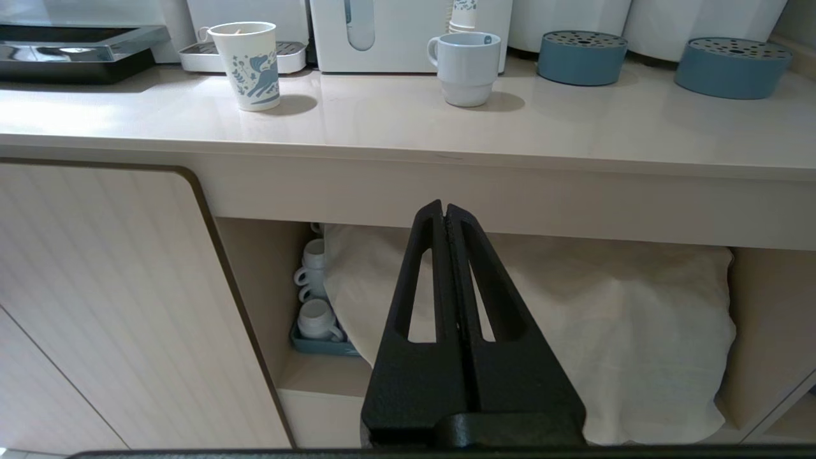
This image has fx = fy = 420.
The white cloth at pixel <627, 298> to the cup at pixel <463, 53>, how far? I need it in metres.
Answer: Around 0.472 metres.
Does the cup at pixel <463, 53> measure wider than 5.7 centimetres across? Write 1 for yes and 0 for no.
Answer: 1
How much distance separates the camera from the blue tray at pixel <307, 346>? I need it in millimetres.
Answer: The blue tray at pixel <307, 346> sits about 814 millimetres away.
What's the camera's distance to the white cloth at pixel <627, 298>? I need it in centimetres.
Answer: I'd say 67.2 centimetres.
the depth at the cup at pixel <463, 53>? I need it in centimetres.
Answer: Its depth is about 48.0 centimetres.
